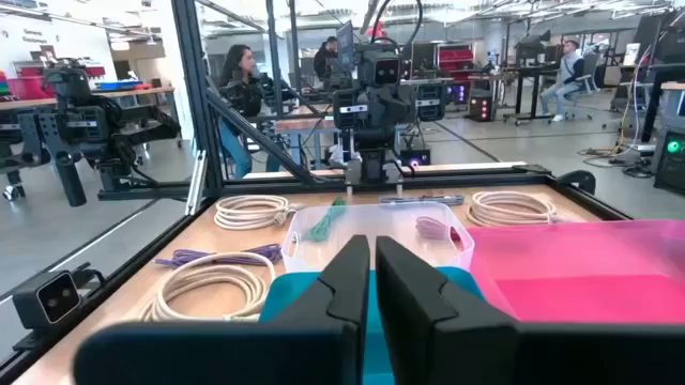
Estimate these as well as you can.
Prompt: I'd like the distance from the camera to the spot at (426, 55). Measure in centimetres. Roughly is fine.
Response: 434

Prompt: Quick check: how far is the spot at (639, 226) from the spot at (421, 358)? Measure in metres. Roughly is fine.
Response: 0.48

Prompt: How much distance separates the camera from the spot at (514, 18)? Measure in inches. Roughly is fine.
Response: 180

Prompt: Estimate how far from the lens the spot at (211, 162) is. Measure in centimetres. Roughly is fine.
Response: 78

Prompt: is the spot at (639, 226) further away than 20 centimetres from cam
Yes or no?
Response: Yes

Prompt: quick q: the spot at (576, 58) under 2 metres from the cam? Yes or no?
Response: No

